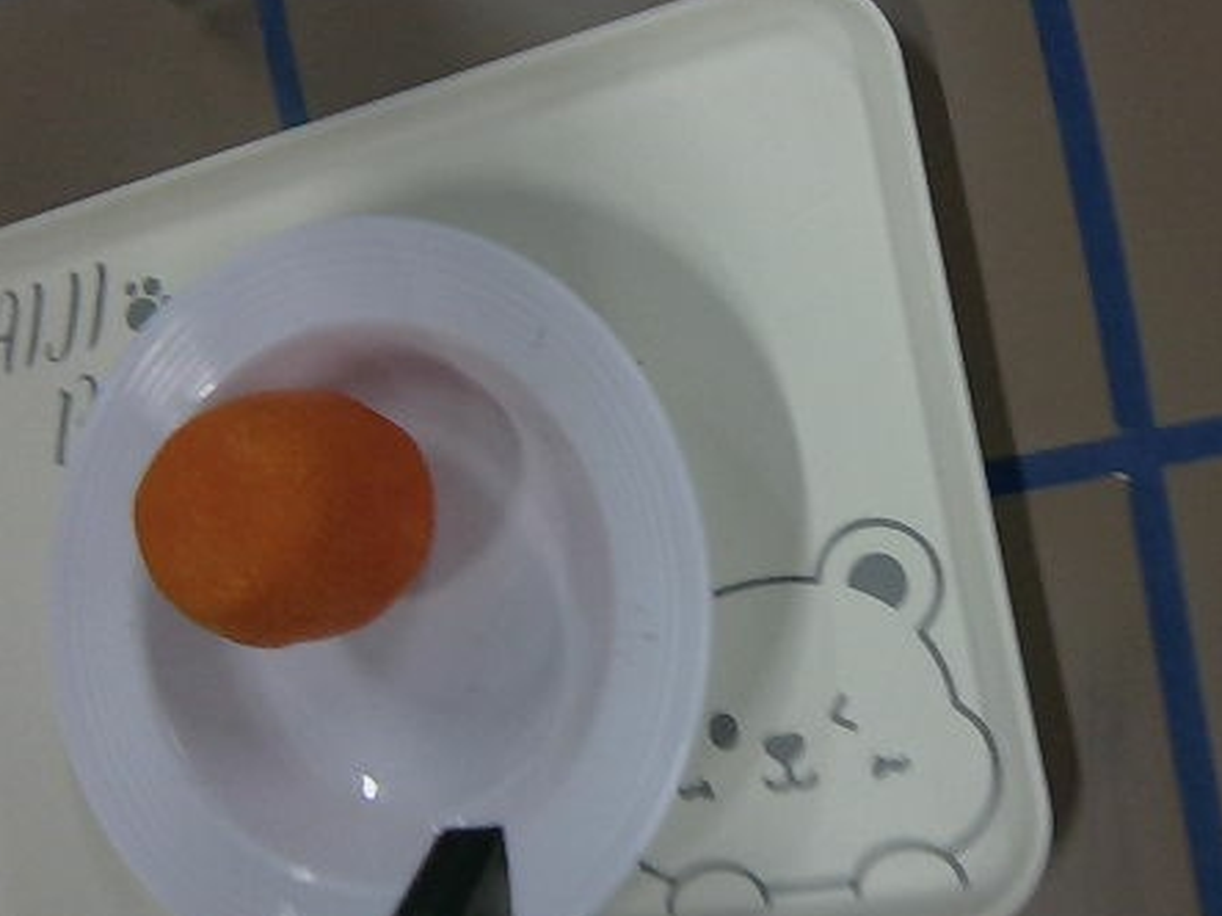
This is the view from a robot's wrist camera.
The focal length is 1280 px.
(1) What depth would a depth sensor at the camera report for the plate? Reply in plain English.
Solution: Approximately 0.361m.
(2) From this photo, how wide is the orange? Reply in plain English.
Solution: About 0.080m across.
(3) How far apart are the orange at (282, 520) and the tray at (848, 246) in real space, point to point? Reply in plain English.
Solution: It's about 0.166m.
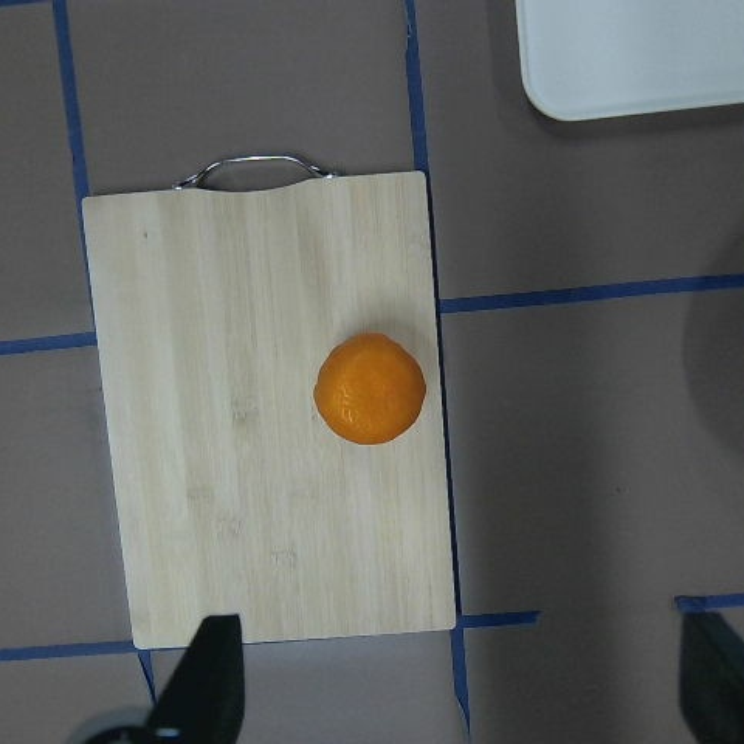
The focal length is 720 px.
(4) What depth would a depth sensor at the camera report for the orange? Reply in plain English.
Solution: Approximately 0.445m.
